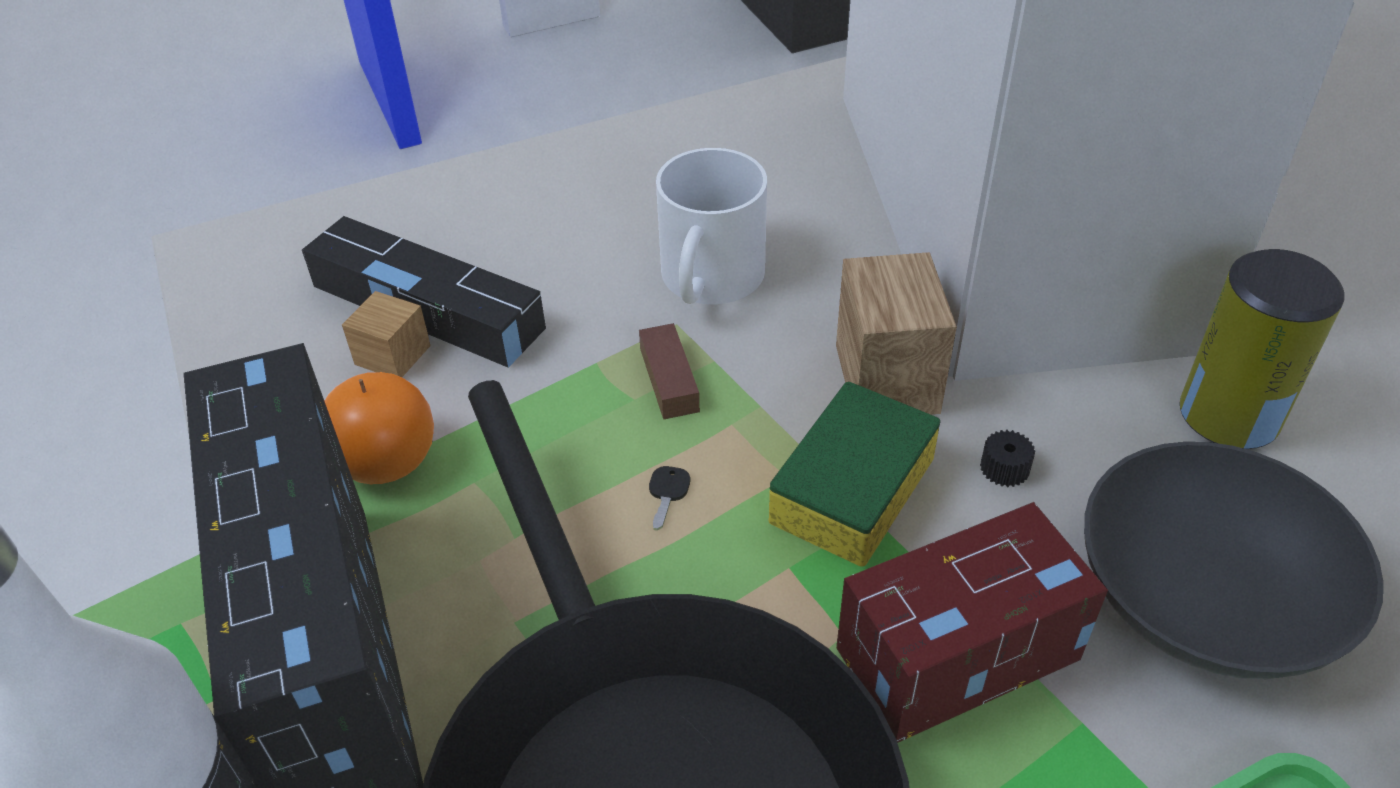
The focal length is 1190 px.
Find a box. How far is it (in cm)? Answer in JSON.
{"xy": [291, 584], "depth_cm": 54.3}
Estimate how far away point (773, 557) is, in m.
0.73
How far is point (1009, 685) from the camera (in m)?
0.66
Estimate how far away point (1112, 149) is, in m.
0.71
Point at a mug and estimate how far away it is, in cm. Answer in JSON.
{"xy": [712, 235], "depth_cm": 85.3}
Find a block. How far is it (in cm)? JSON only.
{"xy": [896, 328], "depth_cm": 75.6}
